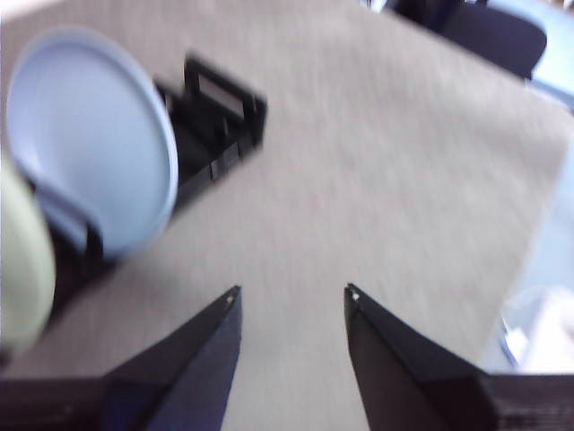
Question: which way to nudge the arm for the green plate at pixel [20, 260], left or right
A. right B. left
Answer: B

Question: After a 7 centimeters push forward along its pointing axis, is the end effector still shy of the green plate at pixel [20, 260]?
A. Yes B. No
Answer: A

